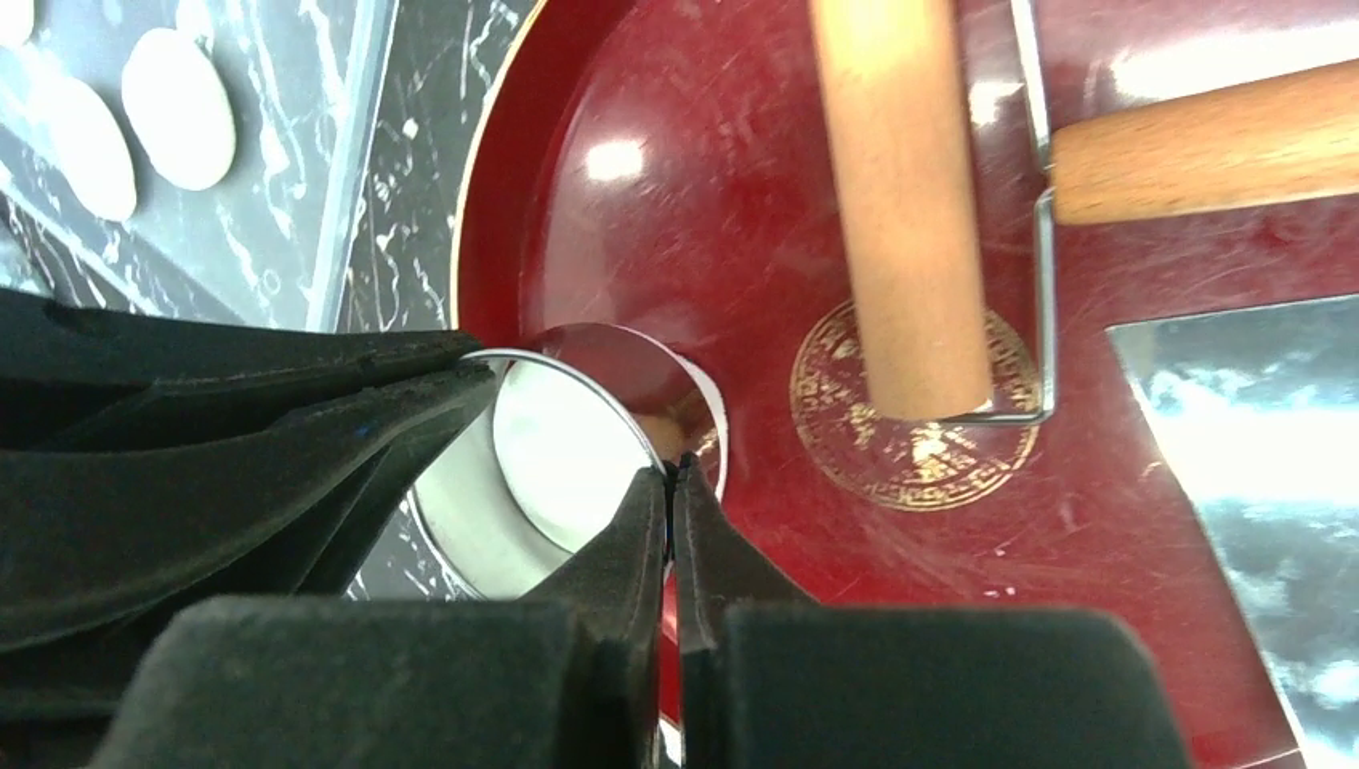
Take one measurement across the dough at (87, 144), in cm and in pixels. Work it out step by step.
True size ~ 7.0 cm
Edges: (56, 82), (124, 218)
Size in the image = sqrt((124 - 56)**2 + (218 - 82)**2) = 152 px
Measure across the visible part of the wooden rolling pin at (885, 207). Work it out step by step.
True size ~ 3.0 cm
Edges: (840, 214), (971, 196)
Size in the image = sqrt((971 - 840)**2 + (214 - 196)**2) = 132 px
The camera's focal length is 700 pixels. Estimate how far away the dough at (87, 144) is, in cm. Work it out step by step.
Depth = focal length * true size / size in the image = 700 * 7.0 / 152 = 32.2 cm
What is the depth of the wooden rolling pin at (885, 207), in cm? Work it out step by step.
Depth = focal length * true size / size in the image = 700 * 3.0 / 132 = 15.9 cm
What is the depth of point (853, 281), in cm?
17.6
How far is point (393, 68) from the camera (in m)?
0.249
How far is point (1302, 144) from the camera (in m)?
0.125
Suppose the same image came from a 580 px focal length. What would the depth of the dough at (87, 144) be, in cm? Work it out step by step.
Depth = focal length * true size / size in the image = 580 * 7.0 / 152 = 26.7 cm
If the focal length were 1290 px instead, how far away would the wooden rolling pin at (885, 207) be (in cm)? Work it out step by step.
Depth = focal length * true size / size in the image = 1290 * 3.0 / 132 = 29.3 cm
